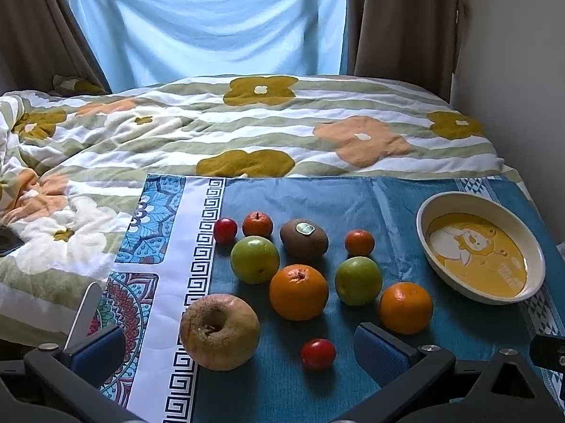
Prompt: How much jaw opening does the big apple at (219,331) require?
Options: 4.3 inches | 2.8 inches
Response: 2.8 inches

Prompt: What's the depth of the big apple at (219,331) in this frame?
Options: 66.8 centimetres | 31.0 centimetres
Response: 31.0 centimetres

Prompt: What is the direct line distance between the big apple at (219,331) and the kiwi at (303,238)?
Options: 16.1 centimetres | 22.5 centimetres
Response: 16.1 centimetres

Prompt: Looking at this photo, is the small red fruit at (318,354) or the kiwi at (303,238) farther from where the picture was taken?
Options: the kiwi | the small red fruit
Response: the kiwi

